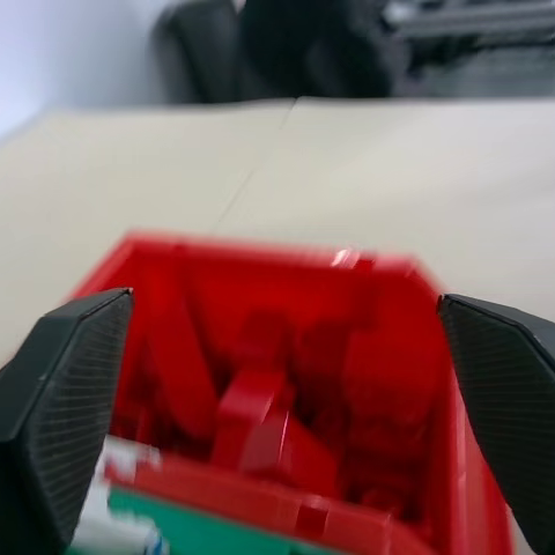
The red block at (182, 372) — depth? [cm] Answer: Approx. 20.7 cm.
how big is the red block at (182, 372) lengthwise
[cm] Answer: Approx. 6.0 cm.
What's the actual width across the red block at (182, 372)? [cm] Answer: Approx. 2.2 cm.
